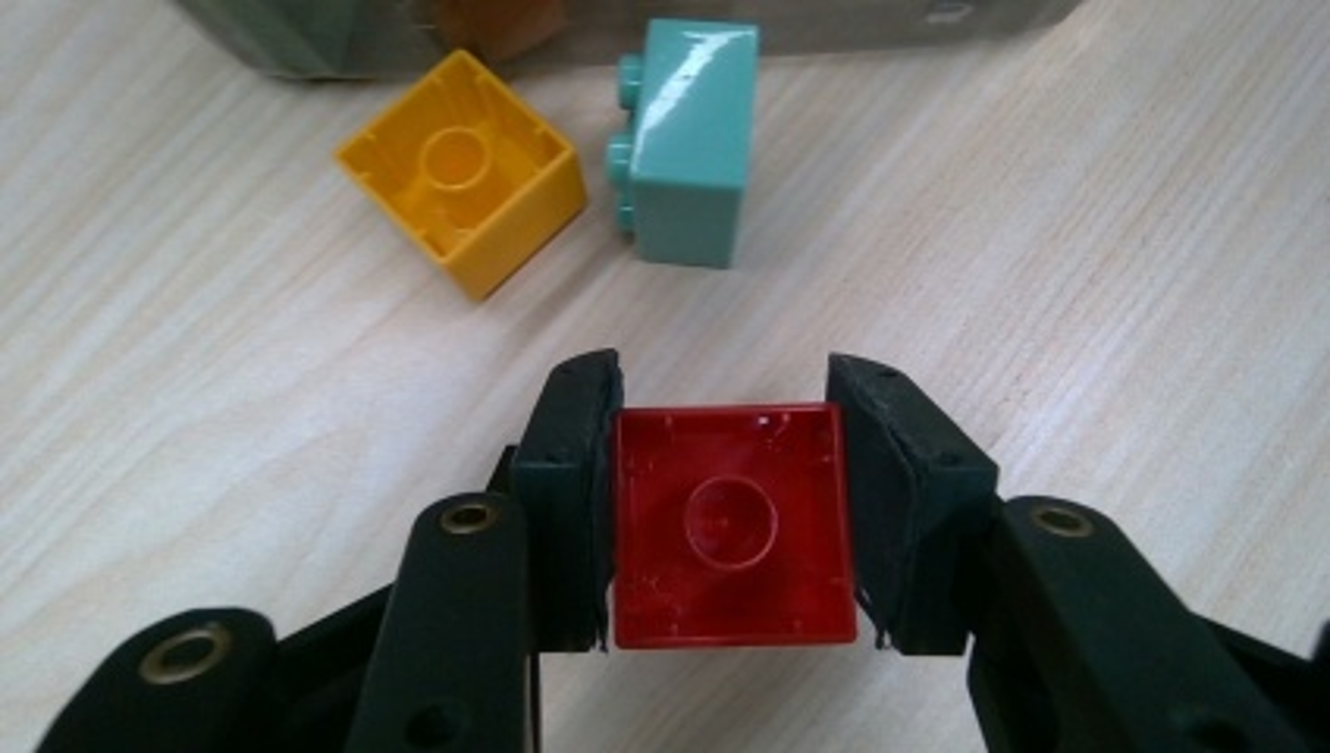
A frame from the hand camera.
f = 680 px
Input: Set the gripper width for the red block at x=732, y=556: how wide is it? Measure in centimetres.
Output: My estimate is 2.9cm.
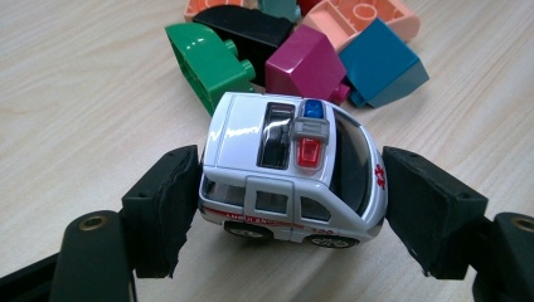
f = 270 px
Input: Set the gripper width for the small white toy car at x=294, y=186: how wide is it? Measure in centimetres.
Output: My estimate is 5.5cm.
